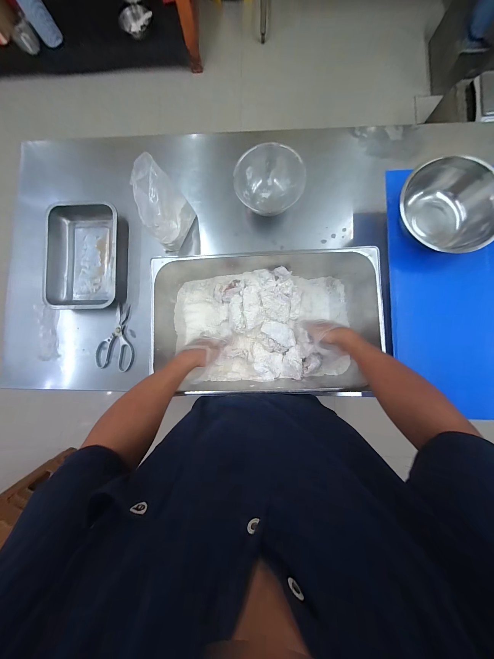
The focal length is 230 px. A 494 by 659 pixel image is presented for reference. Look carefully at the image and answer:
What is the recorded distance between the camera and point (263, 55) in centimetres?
144.3

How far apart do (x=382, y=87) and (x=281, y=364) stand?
6.776 ft

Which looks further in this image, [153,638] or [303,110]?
[303,110]

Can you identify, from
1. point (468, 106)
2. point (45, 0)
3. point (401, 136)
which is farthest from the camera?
point (45, 0)

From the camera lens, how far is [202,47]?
166.4cm

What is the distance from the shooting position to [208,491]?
23.6cm

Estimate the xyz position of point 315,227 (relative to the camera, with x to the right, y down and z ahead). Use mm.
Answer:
(204, -303, 677)

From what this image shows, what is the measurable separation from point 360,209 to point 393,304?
1.024 ft

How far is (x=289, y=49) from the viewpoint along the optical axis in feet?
4.744

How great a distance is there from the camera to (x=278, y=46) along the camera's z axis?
56.39 inches

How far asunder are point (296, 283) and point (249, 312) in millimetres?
179

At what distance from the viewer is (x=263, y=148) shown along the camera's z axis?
59.5 centimetres

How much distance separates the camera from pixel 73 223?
27.22 inches

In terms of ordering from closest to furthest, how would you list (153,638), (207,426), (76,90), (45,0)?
(153,638), (207,426), (45,0), (76,90)

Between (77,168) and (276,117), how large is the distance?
1529 millimetres

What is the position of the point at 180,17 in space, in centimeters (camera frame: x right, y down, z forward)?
(-37.8, -176.5, 129.1)

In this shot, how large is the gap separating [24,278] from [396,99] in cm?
230.0

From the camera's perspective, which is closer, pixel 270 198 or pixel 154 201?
pixel 154 201

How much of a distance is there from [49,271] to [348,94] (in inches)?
83.77

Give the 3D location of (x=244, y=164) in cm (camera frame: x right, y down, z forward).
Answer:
(-0.7, -44.8, 62.1)

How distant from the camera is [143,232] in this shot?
27.21 inches

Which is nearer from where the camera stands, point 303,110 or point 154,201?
point 154,201

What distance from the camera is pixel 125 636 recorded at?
14.3 centimetres
